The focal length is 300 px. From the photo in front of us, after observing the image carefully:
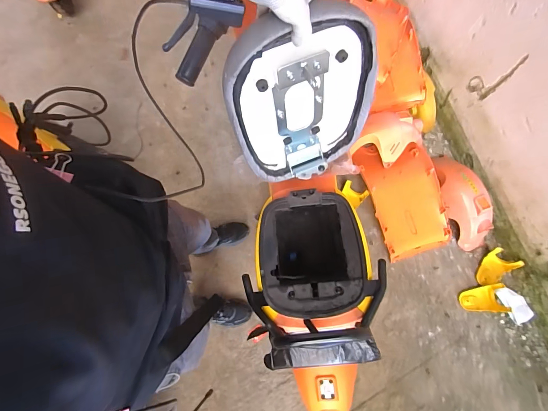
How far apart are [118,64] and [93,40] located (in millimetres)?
300

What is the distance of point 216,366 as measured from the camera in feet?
3.986

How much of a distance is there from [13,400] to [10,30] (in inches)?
95.18

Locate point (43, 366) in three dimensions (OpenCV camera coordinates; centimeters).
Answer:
(-14.6, 10.2, 18.9)

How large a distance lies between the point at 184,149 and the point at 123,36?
82.2 centimetres

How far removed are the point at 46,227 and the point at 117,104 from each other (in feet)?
5.181

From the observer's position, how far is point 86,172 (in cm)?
37.4

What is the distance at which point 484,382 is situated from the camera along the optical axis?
121.0 cm

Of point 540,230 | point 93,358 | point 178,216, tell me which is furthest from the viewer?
point 540,230

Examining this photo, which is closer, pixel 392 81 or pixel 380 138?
pixel 380 138

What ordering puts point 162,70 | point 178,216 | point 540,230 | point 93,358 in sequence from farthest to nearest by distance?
point 162,70 > point 540,230 > point 178,216 > point 93,358

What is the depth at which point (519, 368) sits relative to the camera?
1.224m

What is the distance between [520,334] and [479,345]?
0.181 metres

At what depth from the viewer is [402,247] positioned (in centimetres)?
132.6

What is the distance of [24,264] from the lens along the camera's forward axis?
0.193 meters

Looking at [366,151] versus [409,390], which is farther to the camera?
[366,151]

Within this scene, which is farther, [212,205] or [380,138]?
[212,205]

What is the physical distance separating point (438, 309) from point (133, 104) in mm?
1761

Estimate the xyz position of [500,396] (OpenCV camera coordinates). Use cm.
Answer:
(90.8, 76.6, 119.7)

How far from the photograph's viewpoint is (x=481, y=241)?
133.1cm

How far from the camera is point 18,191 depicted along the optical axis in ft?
0.666

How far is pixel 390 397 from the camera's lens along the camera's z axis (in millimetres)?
1184

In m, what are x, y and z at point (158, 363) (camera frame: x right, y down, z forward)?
(-0.149, 0.205, 0.387)
